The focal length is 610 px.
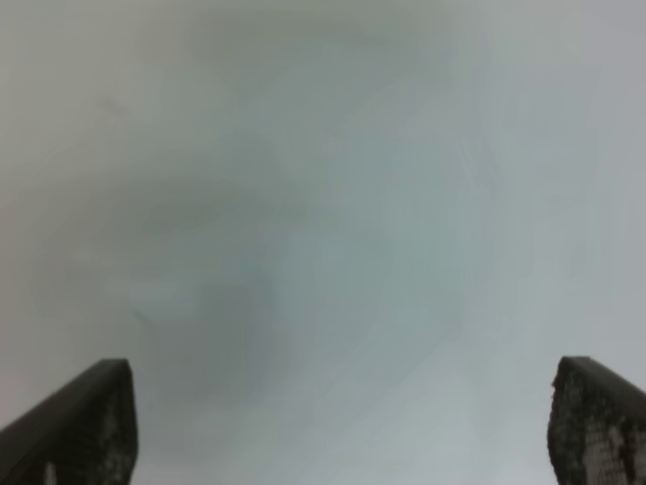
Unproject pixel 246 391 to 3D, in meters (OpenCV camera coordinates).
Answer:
(-0.039, 0.074, 0.307)

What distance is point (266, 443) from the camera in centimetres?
30.2

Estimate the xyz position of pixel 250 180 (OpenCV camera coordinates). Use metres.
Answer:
(-0.040, -0.034, 0.331)

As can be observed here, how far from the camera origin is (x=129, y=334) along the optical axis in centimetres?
30.9

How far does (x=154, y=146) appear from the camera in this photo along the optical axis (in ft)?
1.090

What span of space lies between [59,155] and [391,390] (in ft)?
0.697

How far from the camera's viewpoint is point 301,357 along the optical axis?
0.312 metres

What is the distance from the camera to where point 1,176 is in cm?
32.3

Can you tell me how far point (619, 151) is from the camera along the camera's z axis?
0.348 m

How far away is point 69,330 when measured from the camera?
0.308 m

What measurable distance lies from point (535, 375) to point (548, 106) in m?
0.151

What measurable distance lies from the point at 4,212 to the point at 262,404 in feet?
0.541

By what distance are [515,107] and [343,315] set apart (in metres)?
0.154

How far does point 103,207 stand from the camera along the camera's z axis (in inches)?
12.69

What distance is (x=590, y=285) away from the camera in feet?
1.077

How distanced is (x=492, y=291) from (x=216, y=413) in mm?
154

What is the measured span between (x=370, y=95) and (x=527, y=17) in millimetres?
107

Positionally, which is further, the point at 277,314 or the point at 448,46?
the point at 448,46

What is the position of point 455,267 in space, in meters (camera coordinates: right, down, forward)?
(0.069, 0.013, 0.326)
